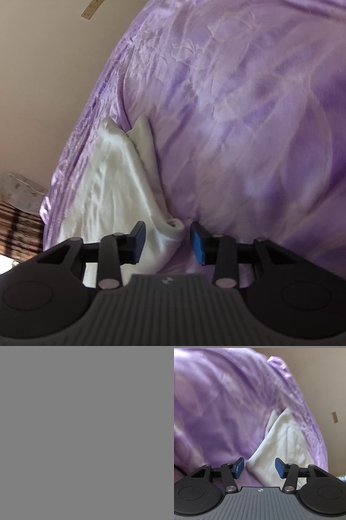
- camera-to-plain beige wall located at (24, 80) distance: 129.1 cm.
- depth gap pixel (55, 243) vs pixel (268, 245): 47.4 cm.
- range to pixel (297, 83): 9.6 cm.
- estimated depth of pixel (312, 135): 8.3 cm.
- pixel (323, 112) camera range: 7.8 cm.
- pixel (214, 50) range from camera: 19.0 cm.
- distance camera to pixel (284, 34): 11.1 cm.
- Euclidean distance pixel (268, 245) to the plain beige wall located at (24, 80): 204.5 cm.
